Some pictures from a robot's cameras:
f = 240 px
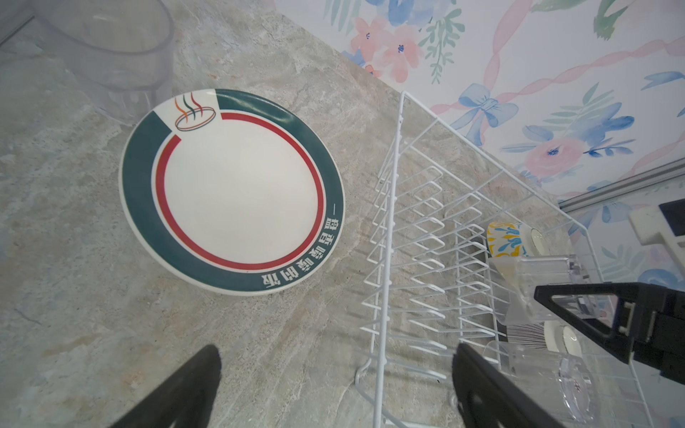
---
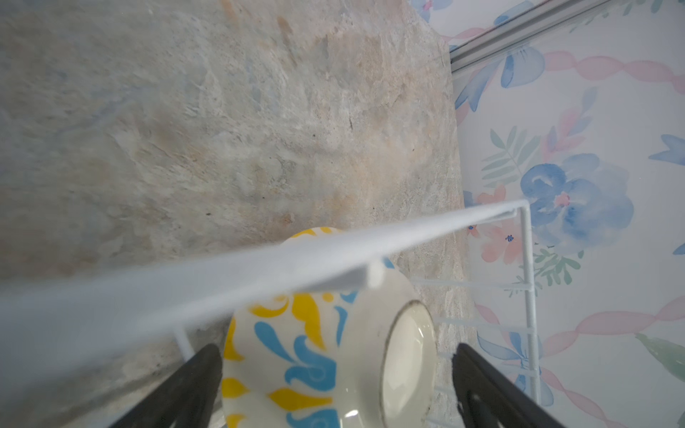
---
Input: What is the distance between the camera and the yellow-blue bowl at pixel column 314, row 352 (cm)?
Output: 8.5 centimeters
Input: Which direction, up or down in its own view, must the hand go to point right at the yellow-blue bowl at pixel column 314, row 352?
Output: up
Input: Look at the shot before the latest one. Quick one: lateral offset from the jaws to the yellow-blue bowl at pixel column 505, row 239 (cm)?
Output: right by 30.2 centimeters
